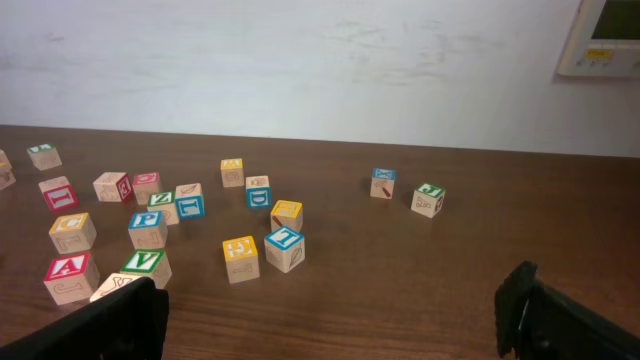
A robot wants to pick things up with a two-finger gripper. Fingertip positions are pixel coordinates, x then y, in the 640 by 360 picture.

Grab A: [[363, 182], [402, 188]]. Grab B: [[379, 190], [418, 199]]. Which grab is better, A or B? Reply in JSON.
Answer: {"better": "A", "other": "finger_hits_object"}

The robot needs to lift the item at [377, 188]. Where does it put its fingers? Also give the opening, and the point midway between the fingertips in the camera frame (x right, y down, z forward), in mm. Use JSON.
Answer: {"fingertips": [[364, 185], [400, 191]], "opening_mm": 52, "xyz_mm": [94, 14, 468]}

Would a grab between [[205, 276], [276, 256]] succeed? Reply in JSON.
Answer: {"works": false, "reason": "blocked"}

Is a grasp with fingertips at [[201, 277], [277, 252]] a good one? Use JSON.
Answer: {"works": false, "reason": "blocked"}

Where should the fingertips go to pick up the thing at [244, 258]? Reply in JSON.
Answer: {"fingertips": [[223, 258], [258, 279]]}

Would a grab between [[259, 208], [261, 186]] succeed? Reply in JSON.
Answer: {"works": true}

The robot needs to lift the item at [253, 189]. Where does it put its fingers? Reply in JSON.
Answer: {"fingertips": [[240, 198], [279, 196]]}

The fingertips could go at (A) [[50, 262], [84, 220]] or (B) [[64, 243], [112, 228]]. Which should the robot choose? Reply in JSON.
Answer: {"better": "A", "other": "finger_hits_object"}

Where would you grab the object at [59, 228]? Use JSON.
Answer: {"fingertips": [[49, 242], [103, 234]]}

